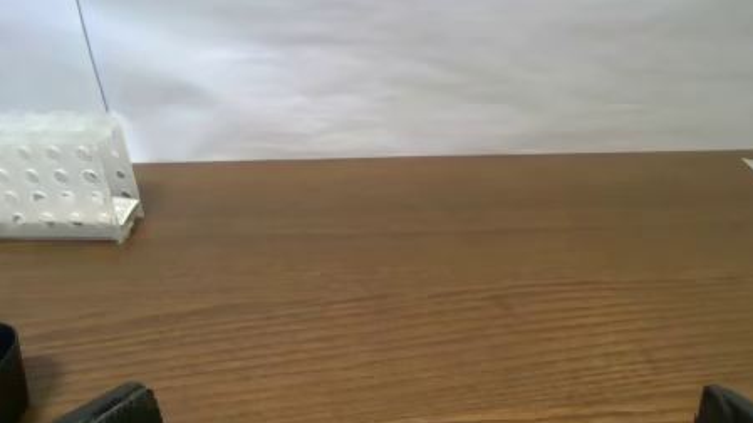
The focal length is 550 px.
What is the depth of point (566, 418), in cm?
32.3
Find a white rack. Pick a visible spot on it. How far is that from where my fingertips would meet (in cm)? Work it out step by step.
Where the fingertips would meet: at (430, 414), depth ≈ 9.8 cm
White rack: at (0, 175), depth ≈ 41.5 cm
Ahead = object depth - fingertip depth = 41.5 - 9.8 = 31.7 cm
Right of the fingertips ≈ -32.8 cm
Down from the fingertips ≈ -8.7 cm
Distance = √(ahead² + right² + down²) = √(31.7² + (-32.8)² + (-8.7)²) = 46.4 cm
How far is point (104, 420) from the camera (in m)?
0.08
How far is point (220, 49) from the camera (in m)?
0.54
